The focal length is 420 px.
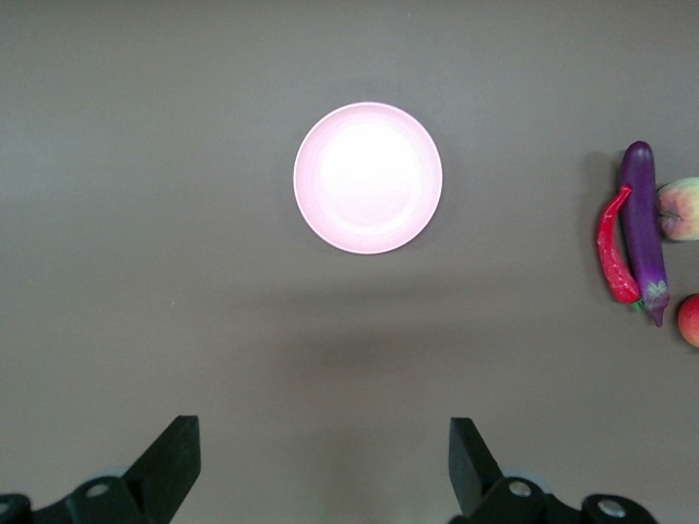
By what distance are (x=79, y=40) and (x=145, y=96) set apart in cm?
11.5

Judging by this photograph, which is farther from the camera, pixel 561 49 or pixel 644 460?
pixel 644 460

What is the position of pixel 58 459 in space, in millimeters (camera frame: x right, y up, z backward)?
(-484, -316, -689)

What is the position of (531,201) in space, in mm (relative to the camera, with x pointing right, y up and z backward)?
(244, 89, -577)

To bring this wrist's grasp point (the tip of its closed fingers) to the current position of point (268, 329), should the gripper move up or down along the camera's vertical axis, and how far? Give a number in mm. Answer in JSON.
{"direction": "down", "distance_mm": 31}

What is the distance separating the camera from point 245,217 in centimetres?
60.4

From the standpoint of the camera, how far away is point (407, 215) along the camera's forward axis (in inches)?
22.73

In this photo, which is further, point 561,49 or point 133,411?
point 133,411

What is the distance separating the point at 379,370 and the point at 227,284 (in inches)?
10.17

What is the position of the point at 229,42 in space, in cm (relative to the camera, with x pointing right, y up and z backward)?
(-16.5, 30.2, -56.4)

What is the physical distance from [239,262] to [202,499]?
15.83 inches

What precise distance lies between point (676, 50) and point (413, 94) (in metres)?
0.335

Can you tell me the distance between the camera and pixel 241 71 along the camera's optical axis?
22.43 inches

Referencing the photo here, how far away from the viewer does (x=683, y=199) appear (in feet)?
1.685

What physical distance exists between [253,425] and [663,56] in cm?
76.5

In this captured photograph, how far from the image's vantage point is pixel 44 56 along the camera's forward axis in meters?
0.581

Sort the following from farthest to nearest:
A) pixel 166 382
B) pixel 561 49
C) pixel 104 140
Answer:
1. pixel 166 382
2. pixel 104 140
3. pixel 561 49

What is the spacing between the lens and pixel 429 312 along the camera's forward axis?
612 millimetres

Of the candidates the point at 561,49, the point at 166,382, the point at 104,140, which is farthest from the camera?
the point at 166,382

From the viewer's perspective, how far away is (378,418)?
0.644 metres

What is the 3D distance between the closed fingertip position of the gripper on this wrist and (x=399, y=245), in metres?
0.431

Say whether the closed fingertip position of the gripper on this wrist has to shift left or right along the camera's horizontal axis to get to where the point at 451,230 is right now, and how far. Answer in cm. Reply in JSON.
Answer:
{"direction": "right", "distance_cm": 14.8}

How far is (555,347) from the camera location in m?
0.610

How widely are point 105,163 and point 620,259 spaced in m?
0.729

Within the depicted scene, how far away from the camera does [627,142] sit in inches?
21.93

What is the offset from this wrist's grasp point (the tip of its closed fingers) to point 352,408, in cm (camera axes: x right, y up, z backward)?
(0.9, -15.4, -48.0)

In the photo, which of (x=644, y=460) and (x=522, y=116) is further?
(x=644, y=460)
